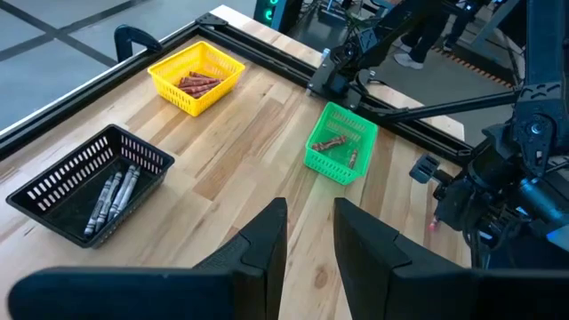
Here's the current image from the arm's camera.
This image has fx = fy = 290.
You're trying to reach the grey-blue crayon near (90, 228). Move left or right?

left

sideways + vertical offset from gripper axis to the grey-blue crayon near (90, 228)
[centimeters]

left: 26.4 cm and down: 14.9 cm

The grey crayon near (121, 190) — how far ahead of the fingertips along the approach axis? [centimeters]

27.0 cm

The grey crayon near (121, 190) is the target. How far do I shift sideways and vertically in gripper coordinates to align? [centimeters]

left: 24.5 cm and down: 12.0 cm

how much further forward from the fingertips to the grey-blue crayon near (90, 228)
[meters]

0.219 m

